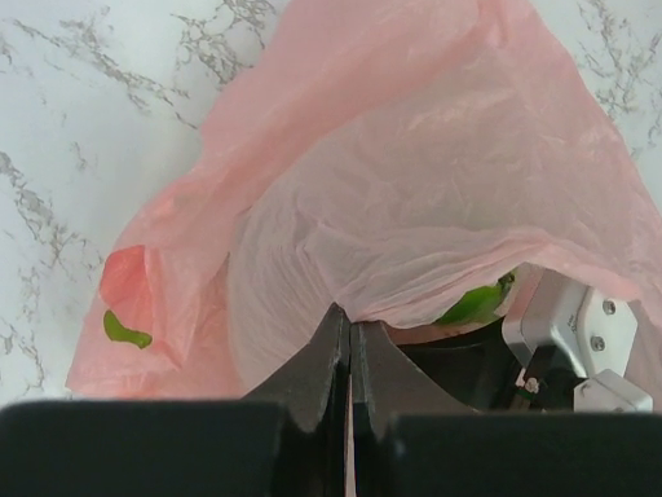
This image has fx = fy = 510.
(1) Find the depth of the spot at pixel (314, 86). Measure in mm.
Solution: 261 mm
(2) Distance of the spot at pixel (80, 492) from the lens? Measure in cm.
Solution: 3.1 cm
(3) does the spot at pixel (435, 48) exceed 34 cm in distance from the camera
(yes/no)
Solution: No
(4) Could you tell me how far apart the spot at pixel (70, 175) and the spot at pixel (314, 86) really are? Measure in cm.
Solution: 18.9 cm
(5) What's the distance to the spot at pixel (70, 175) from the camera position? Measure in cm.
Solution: 34.5 cm
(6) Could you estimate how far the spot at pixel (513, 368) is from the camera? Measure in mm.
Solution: 283 mm
